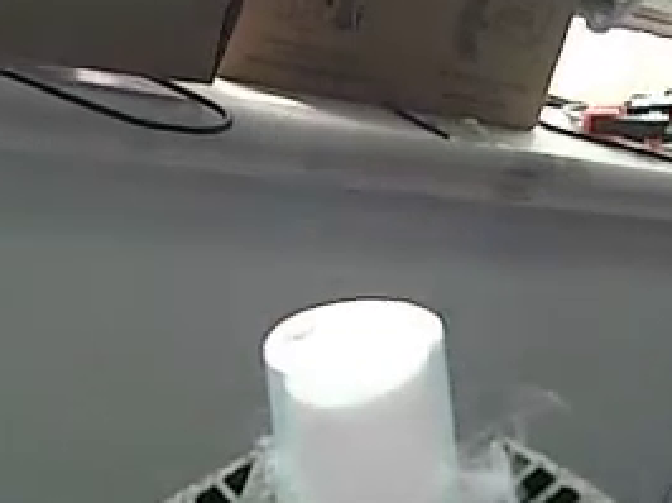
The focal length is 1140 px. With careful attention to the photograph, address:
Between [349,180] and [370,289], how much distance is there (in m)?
0.057

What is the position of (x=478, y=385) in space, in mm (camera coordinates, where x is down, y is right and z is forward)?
(70, 75, 595)

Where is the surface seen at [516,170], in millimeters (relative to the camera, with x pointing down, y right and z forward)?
(-39, 88, 554)

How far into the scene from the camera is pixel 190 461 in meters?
0.517

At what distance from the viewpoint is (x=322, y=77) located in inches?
20.63

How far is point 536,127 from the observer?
1.962 feet

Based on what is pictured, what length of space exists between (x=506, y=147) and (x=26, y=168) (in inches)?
9.15

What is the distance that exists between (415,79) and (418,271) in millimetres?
91

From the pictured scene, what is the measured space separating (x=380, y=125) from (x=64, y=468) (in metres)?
0.203

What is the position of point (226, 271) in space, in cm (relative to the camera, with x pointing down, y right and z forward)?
(0.9, -4.7, 49.2)

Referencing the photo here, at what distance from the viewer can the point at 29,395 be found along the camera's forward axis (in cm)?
46.6

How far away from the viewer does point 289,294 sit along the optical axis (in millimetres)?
513

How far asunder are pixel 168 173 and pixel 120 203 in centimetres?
2.2

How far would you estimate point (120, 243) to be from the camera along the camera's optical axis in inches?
18.12

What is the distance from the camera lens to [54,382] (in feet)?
1.541

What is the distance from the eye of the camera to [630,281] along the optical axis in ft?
2.037

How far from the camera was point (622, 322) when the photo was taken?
631mm
